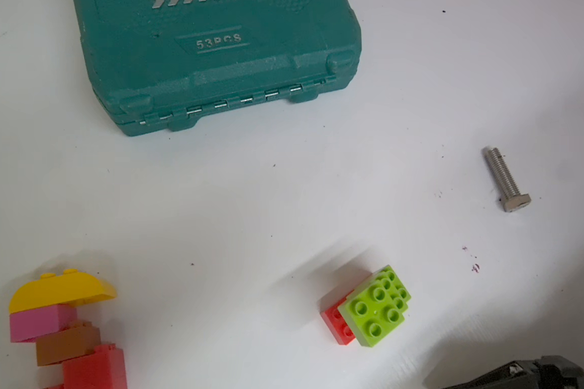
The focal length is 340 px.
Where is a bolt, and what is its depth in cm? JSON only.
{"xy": [502, 178], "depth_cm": 34.8}
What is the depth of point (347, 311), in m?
0.25
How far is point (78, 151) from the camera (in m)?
0.30
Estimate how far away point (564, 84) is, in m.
0.40
